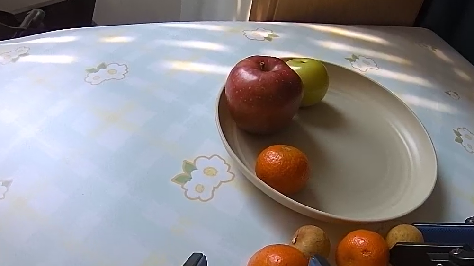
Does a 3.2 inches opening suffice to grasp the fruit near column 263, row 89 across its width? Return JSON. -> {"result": true}
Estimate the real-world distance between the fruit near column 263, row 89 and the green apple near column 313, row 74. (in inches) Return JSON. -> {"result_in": 3.1}
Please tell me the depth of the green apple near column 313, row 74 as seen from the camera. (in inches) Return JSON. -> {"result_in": 12.2}
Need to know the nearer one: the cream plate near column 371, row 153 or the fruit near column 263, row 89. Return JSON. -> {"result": "fruit"}
